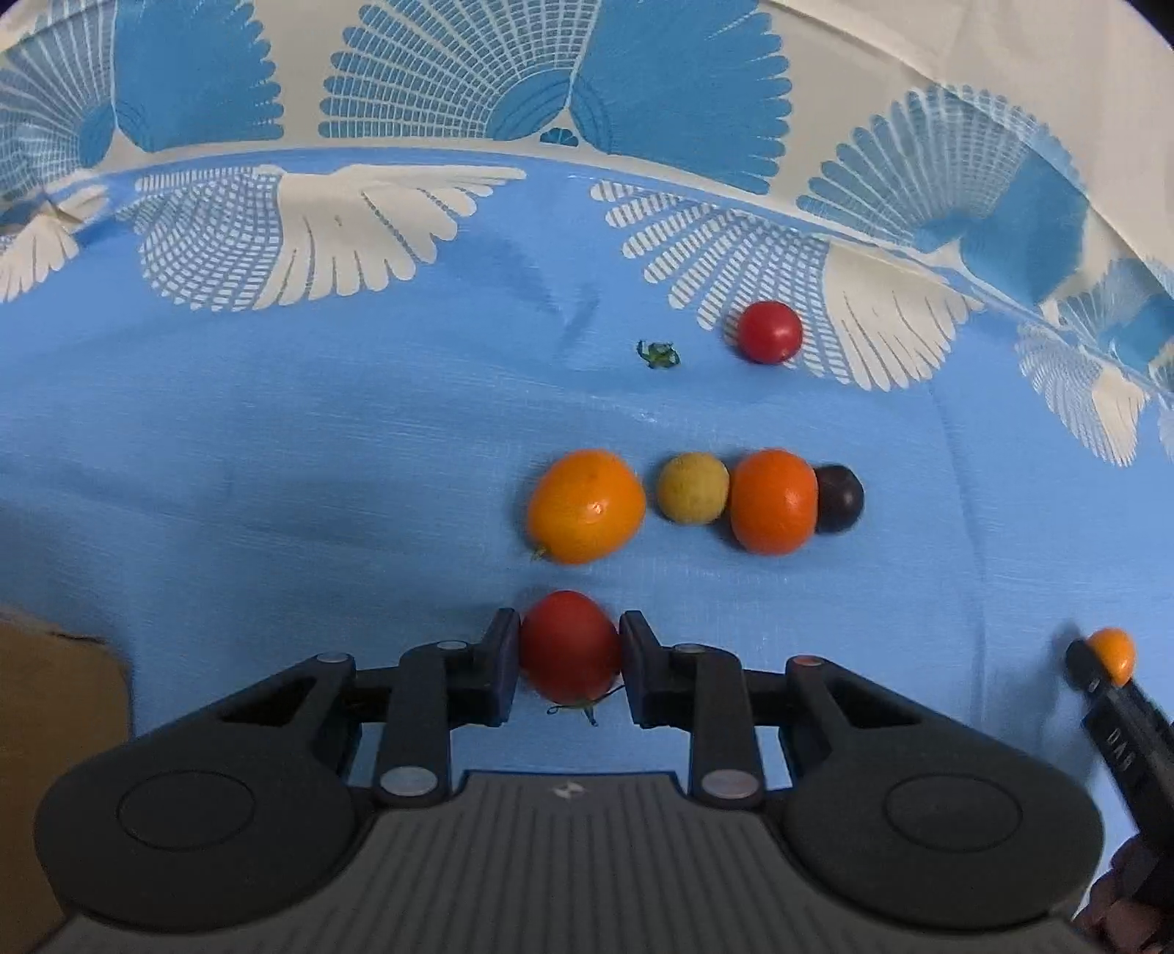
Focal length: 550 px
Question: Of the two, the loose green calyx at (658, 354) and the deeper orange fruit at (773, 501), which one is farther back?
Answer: the loose green calyx

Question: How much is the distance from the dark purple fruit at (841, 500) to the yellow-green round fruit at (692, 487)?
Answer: 6.2 cm

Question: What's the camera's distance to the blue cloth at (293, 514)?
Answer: 18.3 cm

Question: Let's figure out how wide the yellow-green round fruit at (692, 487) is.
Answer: 2.7 cm

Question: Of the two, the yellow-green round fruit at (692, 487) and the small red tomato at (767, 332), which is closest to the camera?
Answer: the yellow-green round fruit

